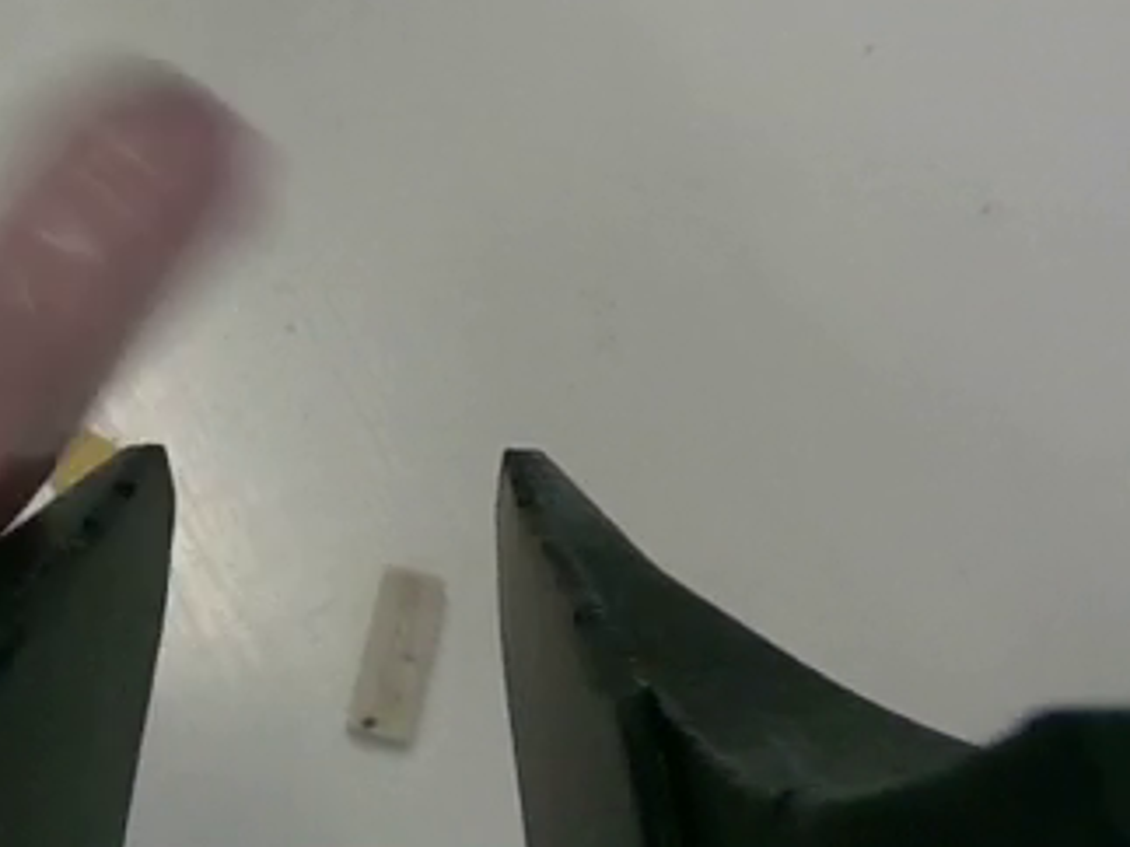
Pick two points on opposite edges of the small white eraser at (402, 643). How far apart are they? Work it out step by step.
Actual size ≈ 5.4 cm
Edge pixels: (378, 739), (419, 576)
Apparent size = √((419 - 378)² + (739 - 576)²) = 168 px
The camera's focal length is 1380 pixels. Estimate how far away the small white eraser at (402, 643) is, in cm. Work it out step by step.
Distance = focal length · actual size / apparent size = 1380 · 5.4 / 168 = 44.4 cm
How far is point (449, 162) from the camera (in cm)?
52.6
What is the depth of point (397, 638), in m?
0.45
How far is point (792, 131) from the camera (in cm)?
54.6
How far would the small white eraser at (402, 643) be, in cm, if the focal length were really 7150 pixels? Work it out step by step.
Distance = focal length · actual size / apparent size = 7150 · 5.4 / 168 = 229.8 cm
